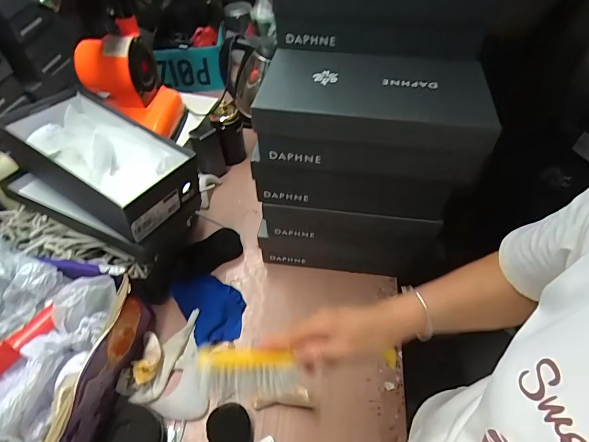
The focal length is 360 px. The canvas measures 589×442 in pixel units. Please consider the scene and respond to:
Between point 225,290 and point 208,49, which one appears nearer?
point 225,290

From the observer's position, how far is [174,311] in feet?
2.242

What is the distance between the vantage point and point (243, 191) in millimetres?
890

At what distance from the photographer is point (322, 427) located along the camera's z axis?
0.561 m

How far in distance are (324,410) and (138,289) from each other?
0.367 meters

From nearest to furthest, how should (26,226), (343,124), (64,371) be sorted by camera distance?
(343,124), (64,371), (26,226)

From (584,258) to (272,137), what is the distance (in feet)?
1.160

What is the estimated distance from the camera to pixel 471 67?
534 millimetres

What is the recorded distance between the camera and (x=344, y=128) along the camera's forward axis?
0.446 m

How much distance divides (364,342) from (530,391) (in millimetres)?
159

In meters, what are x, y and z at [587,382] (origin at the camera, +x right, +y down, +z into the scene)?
(0.171, 0.094, 0.208)

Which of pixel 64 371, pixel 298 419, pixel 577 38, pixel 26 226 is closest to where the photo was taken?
pixel 64 371

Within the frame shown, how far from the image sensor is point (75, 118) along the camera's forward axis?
673mm

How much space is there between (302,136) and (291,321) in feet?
1.218

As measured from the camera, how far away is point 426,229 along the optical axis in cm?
59.1

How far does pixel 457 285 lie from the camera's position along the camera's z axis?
15.78 inches

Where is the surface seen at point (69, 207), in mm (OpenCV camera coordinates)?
(-371, -22, 591)

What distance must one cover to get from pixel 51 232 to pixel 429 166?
24.66 inches

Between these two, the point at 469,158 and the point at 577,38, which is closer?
the point at 469,158

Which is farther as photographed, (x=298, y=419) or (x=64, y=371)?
(x=298, y=419)

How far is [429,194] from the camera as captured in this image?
53.0 cm

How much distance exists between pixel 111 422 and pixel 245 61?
0.803m

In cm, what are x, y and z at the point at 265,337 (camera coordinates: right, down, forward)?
(-5.2, 21.2, 65.3)
